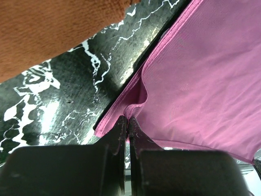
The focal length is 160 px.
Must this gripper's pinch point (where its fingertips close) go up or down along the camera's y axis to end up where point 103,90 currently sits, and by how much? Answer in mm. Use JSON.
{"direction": "up", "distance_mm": 27}

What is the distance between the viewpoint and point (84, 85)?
123mm

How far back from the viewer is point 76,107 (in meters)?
0.135

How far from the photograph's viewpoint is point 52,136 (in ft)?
0.486

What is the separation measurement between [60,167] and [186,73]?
0.144 m

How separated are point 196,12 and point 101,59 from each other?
3.03 inches

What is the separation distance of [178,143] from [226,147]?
165 mm

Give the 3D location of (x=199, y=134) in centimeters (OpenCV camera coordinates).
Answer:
(10.7, 5.5, 24.8)

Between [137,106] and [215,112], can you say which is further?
[215,112]

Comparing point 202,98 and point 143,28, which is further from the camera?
point 202,98

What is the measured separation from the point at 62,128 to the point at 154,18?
120 millimetres

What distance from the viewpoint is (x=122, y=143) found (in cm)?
8.5

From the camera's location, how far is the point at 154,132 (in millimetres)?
196

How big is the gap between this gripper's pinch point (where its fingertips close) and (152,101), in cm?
3.2

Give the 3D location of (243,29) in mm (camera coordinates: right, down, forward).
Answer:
(98, -61, 138)

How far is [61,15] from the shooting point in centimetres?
6.6

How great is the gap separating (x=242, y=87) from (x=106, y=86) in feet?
0.578

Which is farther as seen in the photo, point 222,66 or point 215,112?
point 215,112

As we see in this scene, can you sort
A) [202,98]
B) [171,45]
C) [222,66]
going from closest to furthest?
[171,45] < [222,66] < [202,98]

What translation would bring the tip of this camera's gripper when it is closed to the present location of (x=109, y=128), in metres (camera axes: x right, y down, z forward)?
(-0.020, 0.010, 0.014)

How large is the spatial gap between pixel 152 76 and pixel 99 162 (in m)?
0.117

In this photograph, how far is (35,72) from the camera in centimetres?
10.4

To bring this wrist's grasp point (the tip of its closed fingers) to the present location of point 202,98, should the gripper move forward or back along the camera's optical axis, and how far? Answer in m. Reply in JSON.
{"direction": "forward", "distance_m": 0.037}

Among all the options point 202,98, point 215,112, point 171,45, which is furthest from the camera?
point 215,112

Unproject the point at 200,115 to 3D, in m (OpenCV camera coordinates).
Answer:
(0.092, 0.021, 0.209)

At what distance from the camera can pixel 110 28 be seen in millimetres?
102

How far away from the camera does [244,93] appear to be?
21.3cm
